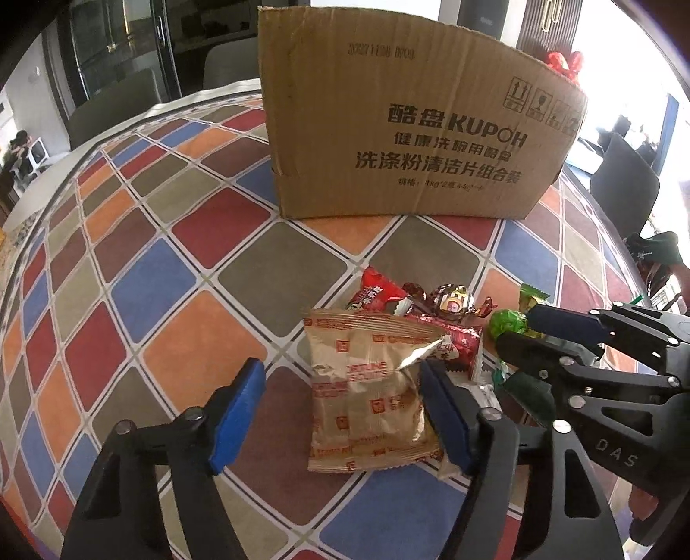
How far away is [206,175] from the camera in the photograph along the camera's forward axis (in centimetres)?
22.4

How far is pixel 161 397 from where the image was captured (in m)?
0.12

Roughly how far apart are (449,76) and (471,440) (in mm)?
161

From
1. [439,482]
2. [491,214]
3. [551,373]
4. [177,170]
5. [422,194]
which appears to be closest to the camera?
[551,373]

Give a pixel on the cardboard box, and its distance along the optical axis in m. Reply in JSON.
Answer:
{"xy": [414, 129], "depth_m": 0.128}

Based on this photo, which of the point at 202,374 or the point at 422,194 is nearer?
the point at 202,374

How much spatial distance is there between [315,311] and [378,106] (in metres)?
0.11

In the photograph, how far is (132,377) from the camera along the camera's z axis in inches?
4.99

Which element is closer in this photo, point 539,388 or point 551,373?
point 551,373

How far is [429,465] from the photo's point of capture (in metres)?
0.11

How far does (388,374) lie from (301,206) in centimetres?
12.8

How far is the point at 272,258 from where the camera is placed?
175 mm

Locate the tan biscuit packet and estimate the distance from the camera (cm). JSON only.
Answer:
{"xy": [371, 392], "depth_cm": 10.2}

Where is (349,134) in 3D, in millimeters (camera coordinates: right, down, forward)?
(4, -89, 130)

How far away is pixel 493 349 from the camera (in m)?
0.15

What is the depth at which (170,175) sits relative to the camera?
0.749 ft

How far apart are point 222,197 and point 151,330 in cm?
12.8

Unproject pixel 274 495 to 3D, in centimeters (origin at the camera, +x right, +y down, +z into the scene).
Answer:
(-3.5, 10.4, 10.4)

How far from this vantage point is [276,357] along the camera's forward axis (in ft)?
0.47
